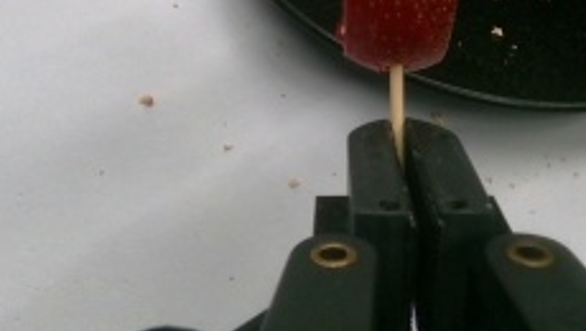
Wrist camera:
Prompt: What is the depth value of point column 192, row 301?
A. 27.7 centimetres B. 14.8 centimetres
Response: B. 14.8 centimetres

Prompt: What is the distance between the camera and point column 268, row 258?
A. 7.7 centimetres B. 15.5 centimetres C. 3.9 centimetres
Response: B. 15.5 centimetres

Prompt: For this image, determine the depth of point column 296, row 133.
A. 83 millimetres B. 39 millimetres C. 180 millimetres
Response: C. 180 millimetres

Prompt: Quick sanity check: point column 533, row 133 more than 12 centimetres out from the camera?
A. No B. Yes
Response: B. Yes

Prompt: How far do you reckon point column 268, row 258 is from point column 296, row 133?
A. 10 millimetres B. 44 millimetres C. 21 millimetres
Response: B. 44 millimetres

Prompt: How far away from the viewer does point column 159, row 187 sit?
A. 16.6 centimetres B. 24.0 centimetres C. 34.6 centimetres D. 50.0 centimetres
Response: A. 16.6 centimetres

